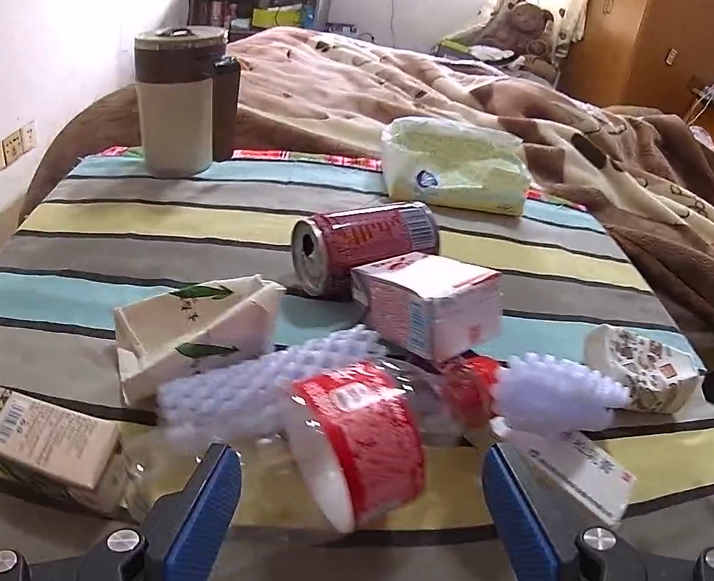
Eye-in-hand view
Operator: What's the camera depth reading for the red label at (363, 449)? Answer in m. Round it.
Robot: about 0.14m
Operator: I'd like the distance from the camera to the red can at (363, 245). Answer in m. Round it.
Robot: about 0.26m
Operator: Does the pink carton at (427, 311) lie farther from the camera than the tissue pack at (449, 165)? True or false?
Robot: false
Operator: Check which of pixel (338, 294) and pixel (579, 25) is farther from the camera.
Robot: pixel (579, 25)
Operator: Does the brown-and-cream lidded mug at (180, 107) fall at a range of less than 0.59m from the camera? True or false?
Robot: true
